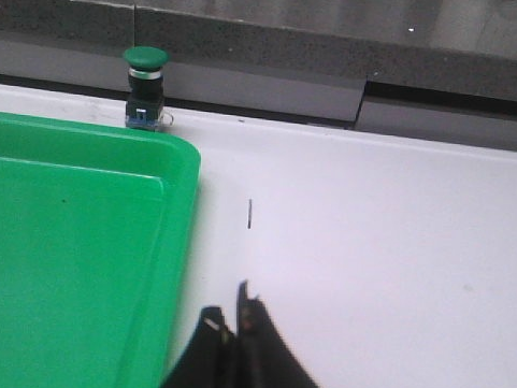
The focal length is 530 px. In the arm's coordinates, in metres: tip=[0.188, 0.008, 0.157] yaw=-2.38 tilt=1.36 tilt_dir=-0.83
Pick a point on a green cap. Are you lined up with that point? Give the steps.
Green cap: at (143, 57)
Going straight down, the gripper lands: below the picture
Error right in the picture ≈ -0.067 m
Error up in the picture ≈ 0.354 m
Picture right, in the arm's axes = (cos(yaw), sin(yaw)) = (cos(-2.38), sin(-2.38)) = (-0.724, -0.690)
Picture up, in the arm's axes = (-sin(yaw), cos(yaw)) = (0.690, -0.724)
Move = error right × picture right + error up × picture up = -0.067 × (-0.724, -0.690) + 0.354 × (0.690, -0.724) = (0.293, -0.210) m
New position = tip + move = (0.188, 0.008) + (0.293, -0.210) = (0.481, -0.202) m
Length of the move = √(0.293² + (-0.210)²) = 0.360 m
Lined up (within 0.02 m)? 0.360 ≥ 0.02, so no
